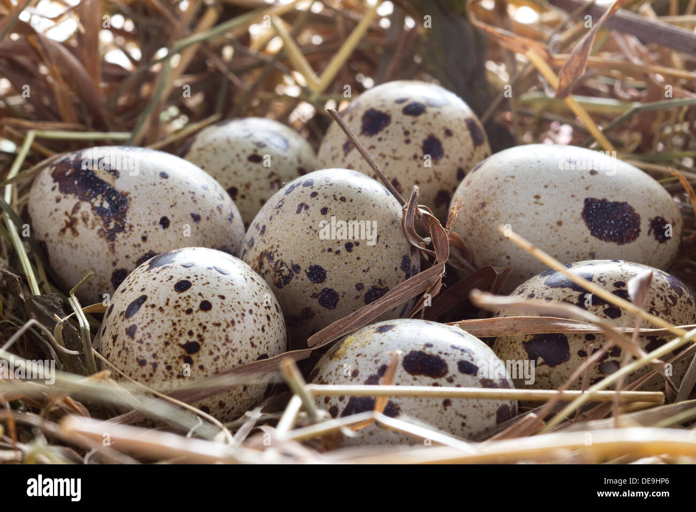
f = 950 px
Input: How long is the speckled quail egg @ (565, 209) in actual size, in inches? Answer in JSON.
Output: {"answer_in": 1.3}
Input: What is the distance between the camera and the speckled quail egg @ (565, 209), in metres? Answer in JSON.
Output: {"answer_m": 0.131}
